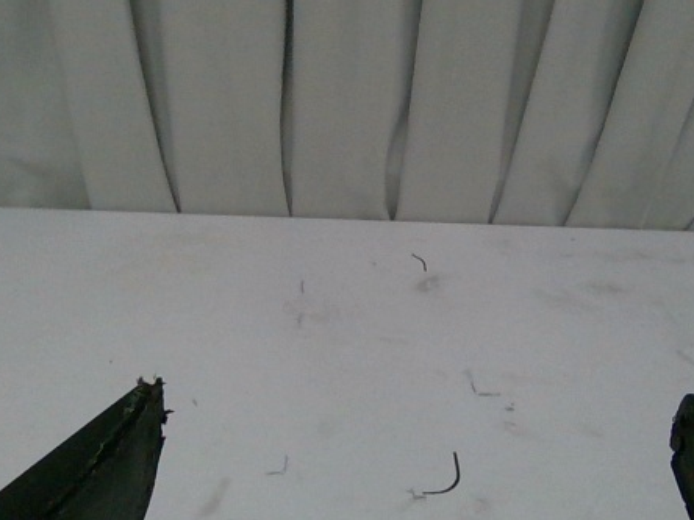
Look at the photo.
Q1. Let me know the depth of the spot at (644, 108). Answer in millimeters.
A1. 595

Q2. Is the distance from the camera to the spot at (272, 211) smaller than the distance from the camera to the spot at (597, 384)? (Y/N)
A2. N.

Q3. I need the actual distance from the spot at (272, 211) to the spot at (608, 334), not the on-screen one. Answer in millimeters.
A3. 365

Q4. The spot at (258, 295) — depth, in millimeters?
A4. 568

Q5. Depth to the spot at (543, 250), please. Answer in millimeters.
A5. 653

Q6. How far back from the lens is the spot at (527, 5), in millimeters?
A6. 552

Q7. Roughly how far is the spot at (258, 295) from the spot at (543, 250) in the actual scene, in millimeters?
A7. 302

